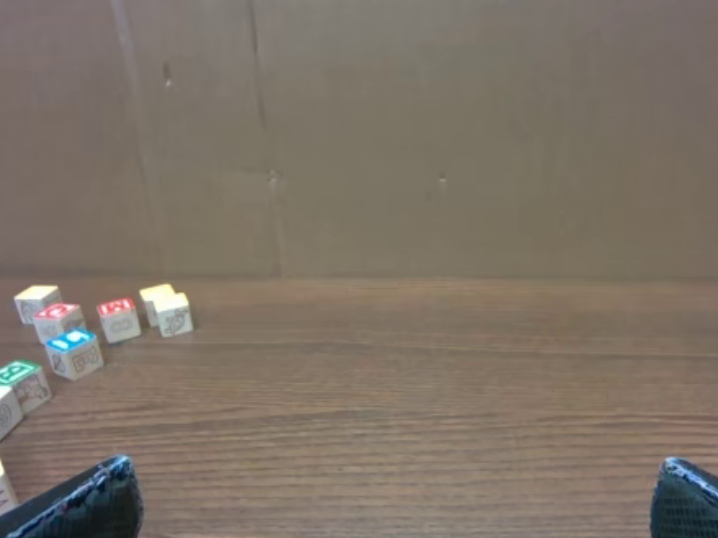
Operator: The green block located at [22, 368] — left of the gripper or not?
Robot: yes
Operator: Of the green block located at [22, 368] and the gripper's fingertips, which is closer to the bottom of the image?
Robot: the gripper's fingertips
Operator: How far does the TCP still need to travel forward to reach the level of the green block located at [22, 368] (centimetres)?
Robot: 27.6 centimetres
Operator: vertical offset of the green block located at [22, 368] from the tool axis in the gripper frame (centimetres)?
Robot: 15.4 centimetres down
